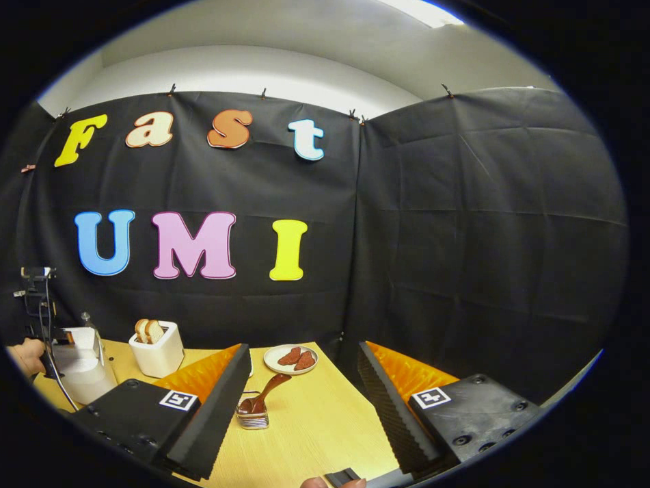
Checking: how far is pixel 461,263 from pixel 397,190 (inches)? 19.0 in
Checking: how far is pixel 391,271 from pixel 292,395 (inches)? 28.1 in
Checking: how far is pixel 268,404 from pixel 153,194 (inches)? 38.2 in
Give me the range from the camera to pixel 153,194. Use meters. 0.690 m
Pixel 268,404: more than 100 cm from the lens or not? no
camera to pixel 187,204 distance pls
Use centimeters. 76.7 cm
